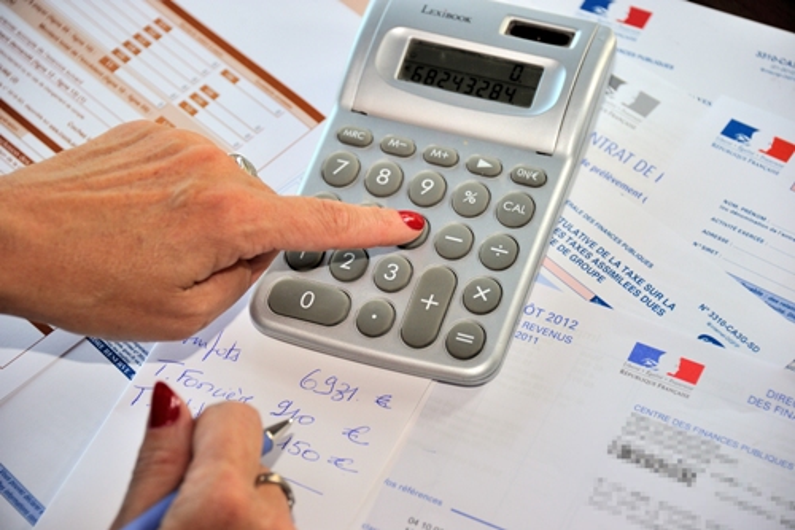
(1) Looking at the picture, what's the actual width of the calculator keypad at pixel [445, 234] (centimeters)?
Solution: 10.3 centimeters
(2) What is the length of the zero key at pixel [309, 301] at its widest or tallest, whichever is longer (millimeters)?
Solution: 32 millimeters
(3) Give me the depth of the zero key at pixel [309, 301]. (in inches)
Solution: 18.7 inches
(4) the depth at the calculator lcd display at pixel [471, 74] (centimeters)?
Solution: 51.5 centimeters
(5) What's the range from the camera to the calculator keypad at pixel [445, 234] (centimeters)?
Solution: 47.9 centimeters
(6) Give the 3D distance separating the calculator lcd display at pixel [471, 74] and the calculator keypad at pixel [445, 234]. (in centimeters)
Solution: 7.9 centimeters
